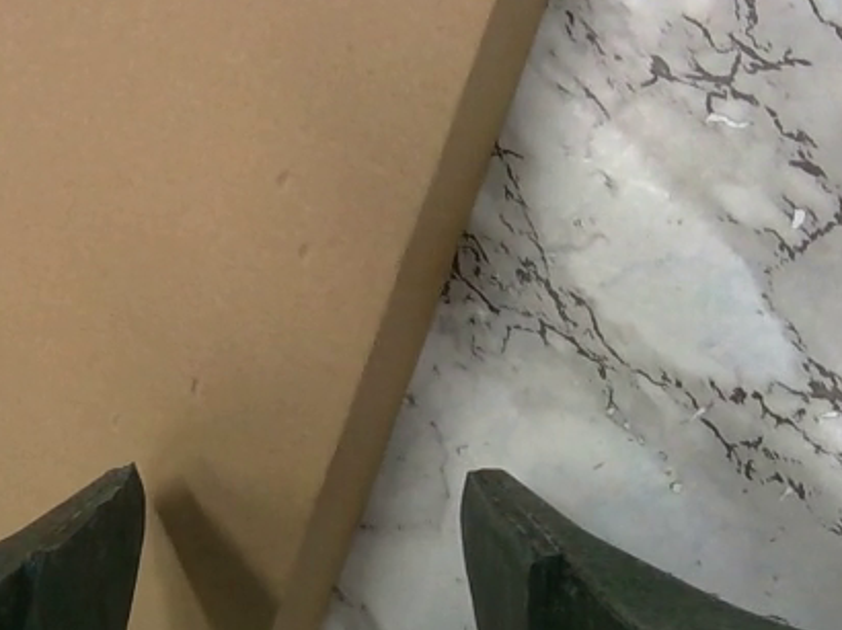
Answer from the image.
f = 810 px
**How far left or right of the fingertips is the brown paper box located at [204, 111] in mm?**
Left by 18 millimeters

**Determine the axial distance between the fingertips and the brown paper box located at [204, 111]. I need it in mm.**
56 millimeters

